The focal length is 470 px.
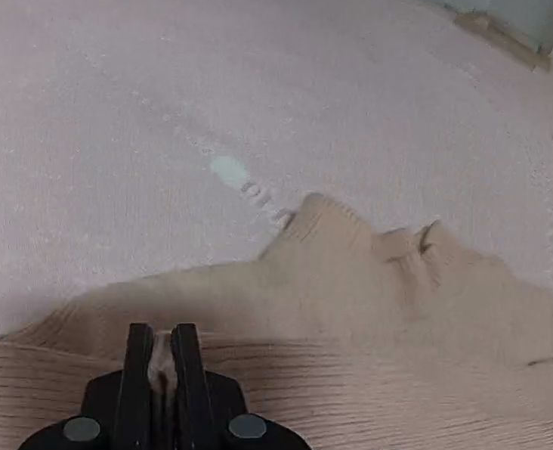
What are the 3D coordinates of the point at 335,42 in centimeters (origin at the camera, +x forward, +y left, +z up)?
(64.1, -9.5, 26.1)

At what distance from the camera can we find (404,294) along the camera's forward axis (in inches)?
10.69

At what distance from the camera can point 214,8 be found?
0.622m

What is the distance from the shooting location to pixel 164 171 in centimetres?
29.9

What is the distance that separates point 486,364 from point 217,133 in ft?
0.826

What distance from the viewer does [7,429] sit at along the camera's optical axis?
123 millimetres

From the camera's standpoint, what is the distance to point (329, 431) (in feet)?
0.527

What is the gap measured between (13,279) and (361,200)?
242 mm

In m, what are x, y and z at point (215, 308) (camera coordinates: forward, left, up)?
(0.214, 0.028, -0.039)

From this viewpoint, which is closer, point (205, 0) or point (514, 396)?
point (514, 396)

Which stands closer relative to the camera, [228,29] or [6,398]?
[6,398]

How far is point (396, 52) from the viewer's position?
2.340 ft

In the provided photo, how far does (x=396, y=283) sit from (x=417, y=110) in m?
0.317

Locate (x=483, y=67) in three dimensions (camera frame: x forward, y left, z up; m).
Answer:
(0.883, -0.458, 0.320)

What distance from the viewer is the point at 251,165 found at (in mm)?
335

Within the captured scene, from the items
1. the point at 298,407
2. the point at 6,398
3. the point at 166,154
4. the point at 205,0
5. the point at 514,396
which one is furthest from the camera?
the point at 205,0

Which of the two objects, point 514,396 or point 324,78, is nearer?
point 514,396

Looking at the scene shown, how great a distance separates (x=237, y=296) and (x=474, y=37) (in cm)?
124.5

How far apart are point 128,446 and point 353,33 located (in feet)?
2.466

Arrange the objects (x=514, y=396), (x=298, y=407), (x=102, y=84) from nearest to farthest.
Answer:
(x=298, y=407)
(x=514, y=396)
(x=102, y=84)

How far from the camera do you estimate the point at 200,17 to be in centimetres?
57.8

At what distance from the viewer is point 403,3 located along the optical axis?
1181mm

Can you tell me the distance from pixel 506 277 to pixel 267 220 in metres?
0.177
